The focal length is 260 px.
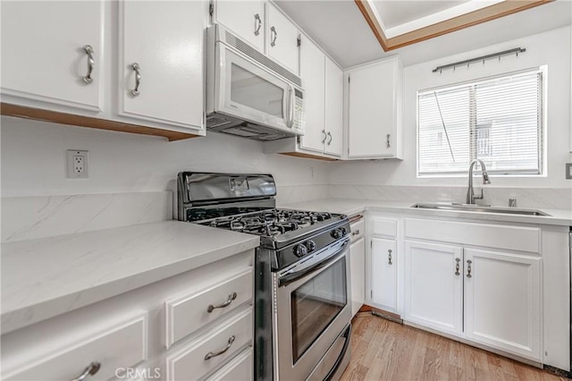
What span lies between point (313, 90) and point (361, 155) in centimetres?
81

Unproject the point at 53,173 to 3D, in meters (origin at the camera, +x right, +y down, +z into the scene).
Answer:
(-0.92, -0.07, 1.02)

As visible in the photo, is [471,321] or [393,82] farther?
[393,82]

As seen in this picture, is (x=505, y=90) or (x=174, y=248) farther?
(x=505, y=90)

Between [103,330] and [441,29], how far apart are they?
268 cm

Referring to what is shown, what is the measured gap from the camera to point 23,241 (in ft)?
3.06

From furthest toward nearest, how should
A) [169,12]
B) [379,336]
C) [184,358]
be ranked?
[379,336] > [169,12] > [184,358]

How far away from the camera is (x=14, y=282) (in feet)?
1.93

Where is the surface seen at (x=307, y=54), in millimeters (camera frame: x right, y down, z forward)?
(172, -1071, 2031)

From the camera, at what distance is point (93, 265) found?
710 millimetres

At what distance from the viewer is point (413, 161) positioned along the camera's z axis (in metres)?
2.59

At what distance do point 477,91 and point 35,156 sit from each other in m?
3.08

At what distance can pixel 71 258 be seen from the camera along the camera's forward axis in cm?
77

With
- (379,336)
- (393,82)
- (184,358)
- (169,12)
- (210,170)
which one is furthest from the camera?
(393,82)

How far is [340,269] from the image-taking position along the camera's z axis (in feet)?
5.16

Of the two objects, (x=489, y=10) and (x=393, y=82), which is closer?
(x=489, y=10)

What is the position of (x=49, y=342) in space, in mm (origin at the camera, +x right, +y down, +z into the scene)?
(-491, 317, 538)

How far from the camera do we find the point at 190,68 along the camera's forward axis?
114cm

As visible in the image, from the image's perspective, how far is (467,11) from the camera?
2.05 meters

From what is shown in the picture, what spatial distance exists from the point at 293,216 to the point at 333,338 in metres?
0.72

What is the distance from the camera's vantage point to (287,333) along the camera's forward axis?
1068mm

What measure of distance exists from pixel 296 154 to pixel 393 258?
3.78 ft

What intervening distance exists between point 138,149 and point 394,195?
2326 mm
